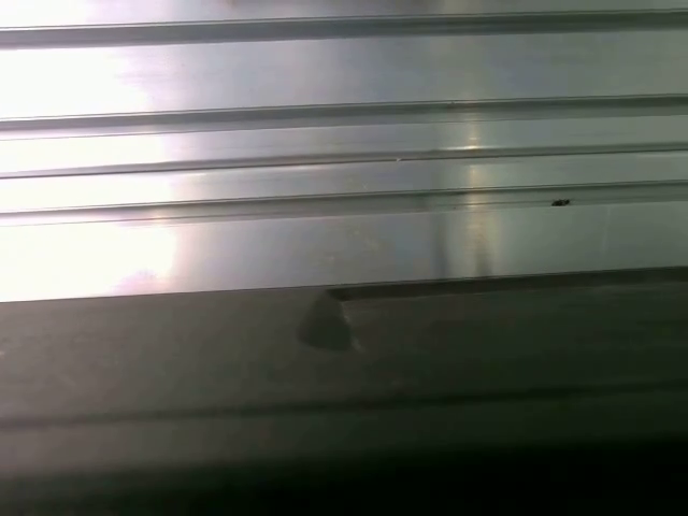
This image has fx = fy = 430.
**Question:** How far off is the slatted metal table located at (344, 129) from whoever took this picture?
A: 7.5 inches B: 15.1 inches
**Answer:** A

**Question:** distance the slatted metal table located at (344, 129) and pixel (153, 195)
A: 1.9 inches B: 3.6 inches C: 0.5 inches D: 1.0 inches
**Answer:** B

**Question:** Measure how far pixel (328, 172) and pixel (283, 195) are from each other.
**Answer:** 0.9 inches

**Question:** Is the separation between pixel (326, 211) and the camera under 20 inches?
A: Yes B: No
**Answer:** A

